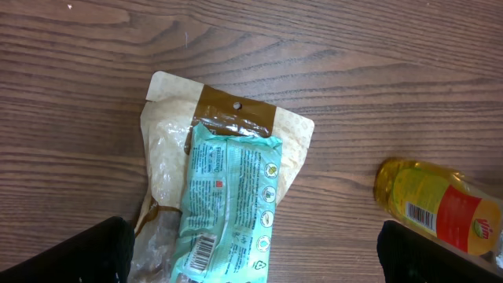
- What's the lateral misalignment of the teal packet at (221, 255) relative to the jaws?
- Just about 2.3 centimeters to the left.
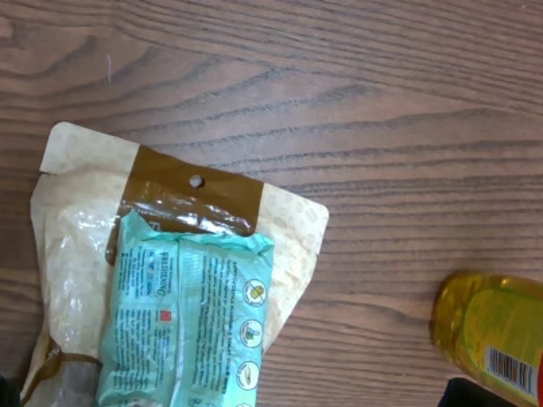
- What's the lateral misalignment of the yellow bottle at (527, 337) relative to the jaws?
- Just about 15.4 centimeters to the right.
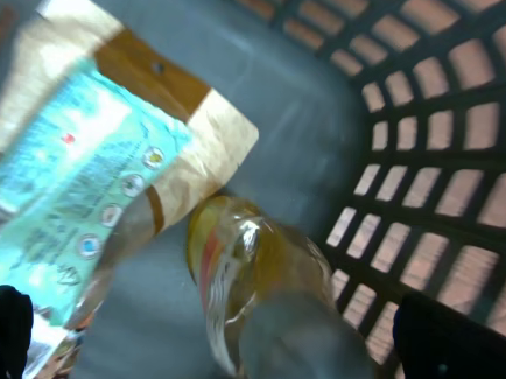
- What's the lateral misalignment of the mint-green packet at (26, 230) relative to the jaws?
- Just about 8.9 centimeters to the left.
